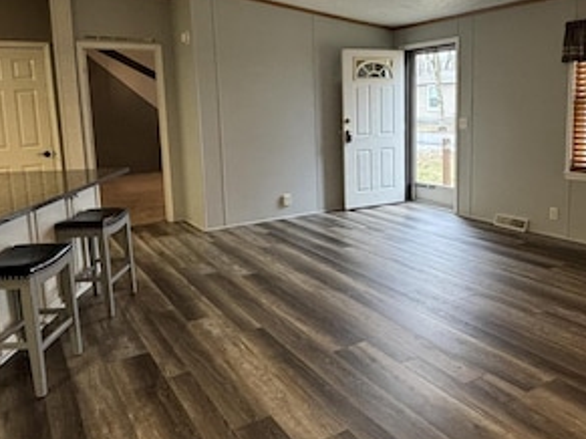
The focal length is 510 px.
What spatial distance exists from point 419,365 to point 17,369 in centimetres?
206

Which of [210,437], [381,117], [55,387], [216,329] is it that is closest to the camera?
[210,437]

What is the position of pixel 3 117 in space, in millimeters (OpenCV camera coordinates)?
(-2718, -1004, 5072)

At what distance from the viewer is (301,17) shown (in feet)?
18.3

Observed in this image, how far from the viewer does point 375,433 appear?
83.1 inches

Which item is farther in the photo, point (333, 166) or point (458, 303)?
point (333, 166)

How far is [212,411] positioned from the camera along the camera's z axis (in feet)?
7.68

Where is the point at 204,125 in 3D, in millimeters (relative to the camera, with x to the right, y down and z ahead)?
(-872, -991, 5282)

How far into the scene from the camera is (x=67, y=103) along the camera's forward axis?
16.9 ft

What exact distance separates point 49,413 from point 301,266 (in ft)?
7.10

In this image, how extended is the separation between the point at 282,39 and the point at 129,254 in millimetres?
3071

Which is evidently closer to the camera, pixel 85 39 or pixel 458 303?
pixel 458 303

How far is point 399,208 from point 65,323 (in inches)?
168

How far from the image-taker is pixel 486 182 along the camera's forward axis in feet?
17.6

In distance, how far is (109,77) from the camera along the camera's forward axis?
9897mm

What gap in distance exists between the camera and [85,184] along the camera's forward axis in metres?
3.37

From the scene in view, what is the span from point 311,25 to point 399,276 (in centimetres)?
326

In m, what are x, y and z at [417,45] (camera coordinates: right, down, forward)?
(1.55, -2.15, 5.98)

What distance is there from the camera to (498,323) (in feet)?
9.83

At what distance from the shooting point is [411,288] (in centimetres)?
361

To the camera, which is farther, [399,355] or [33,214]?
[33,214]

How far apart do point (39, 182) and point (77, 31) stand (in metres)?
2.38

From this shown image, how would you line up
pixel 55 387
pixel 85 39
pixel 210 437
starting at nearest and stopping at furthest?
pixel 210 437, pixel 55 387, pixel 85 39
